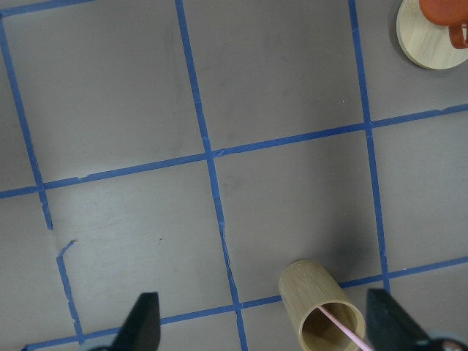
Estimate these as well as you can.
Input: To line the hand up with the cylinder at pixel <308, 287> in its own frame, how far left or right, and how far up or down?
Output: right by 0.083 m, down by 0.114 m
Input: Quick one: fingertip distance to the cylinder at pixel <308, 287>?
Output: 0.309 m
